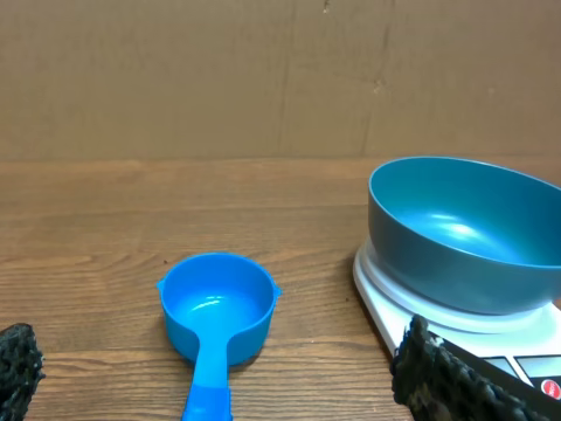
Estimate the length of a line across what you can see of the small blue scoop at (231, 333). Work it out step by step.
True size: about 6.8 cm
Endpoints: (173, 345), (268, 327)
Size in the image = sqrt((268 - 173)^2 + (345 - 327)^2) = 97 px
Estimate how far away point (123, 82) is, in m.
0.555
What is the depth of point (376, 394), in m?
0.265
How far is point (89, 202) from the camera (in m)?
0.487
